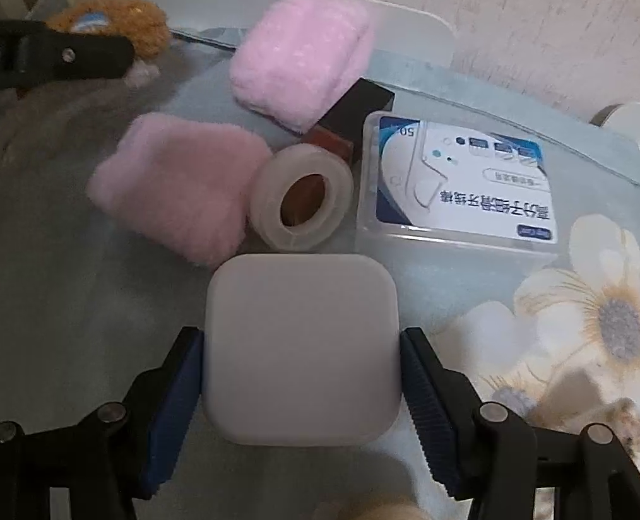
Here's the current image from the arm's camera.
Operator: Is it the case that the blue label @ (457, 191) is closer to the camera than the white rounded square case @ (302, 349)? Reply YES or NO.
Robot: NO.
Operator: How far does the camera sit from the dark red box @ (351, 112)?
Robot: About 0.159 m.
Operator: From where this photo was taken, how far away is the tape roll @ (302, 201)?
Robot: About 0.146 m.
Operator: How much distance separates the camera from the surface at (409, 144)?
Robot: About 0.152 m.
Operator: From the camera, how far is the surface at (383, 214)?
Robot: About 0.144 m.
